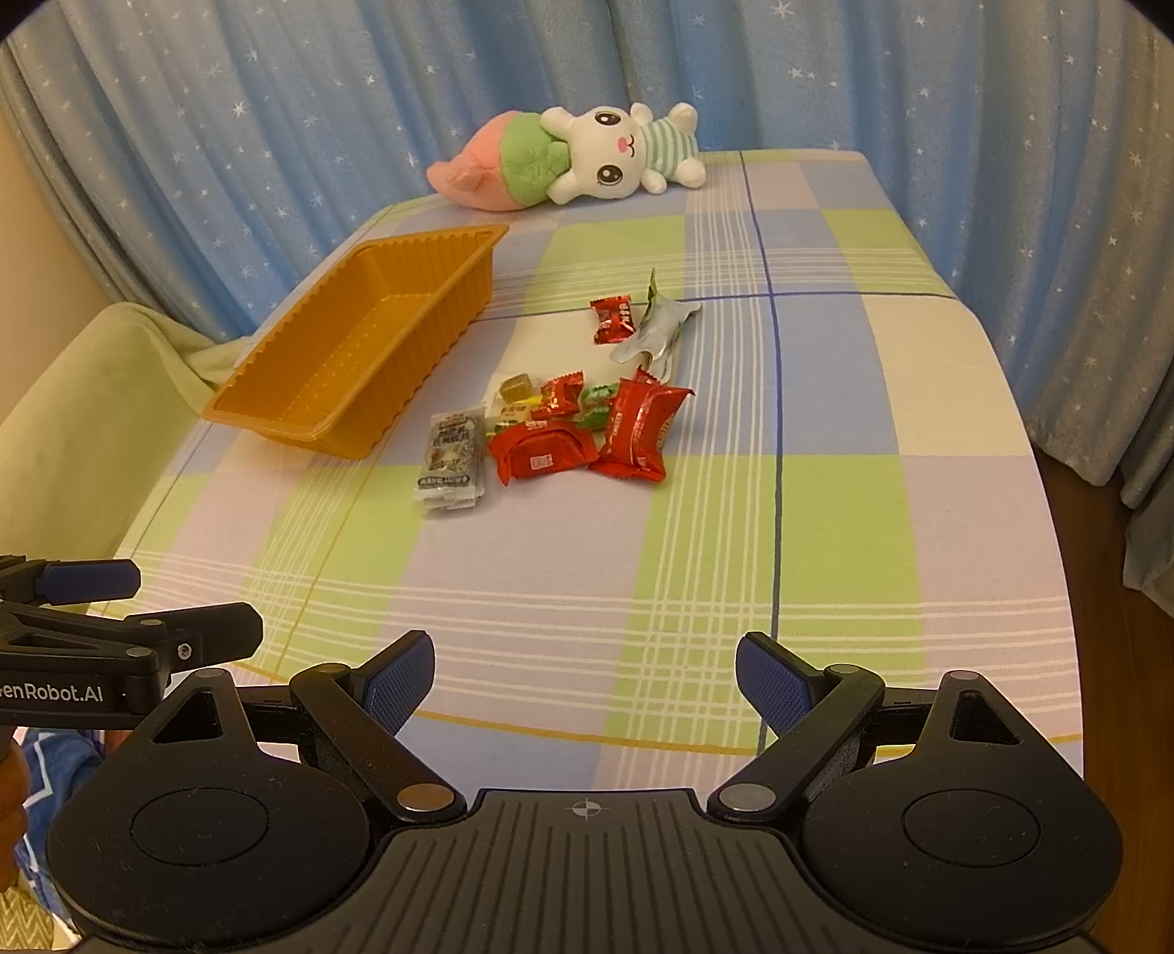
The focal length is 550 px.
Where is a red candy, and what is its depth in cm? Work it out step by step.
Pixel: (646, 405)
Endpoints: (625, 477), (658, 382)
Span in the image = sqrt((658 - 625)**2 + (477 - 382)**2) = 101 px
Physical span ~ 6.0 cm
Distance from the camera = focal length * physical span / span in the image = 550 * 6.0 / 101 = 32.7 cm
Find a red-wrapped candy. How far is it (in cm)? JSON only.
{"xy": [560, 392], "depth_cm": 36.4}
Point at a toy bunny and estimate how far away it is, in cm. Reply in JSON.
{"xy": [621, 150], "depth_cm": 53.4}
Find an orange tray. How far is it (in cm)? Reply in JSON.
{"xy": [344, 362], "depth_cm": 50.6}
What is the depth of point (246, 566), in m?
0.370
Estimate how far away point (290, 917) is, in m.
0.034
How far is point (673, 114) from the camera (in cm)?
52.5
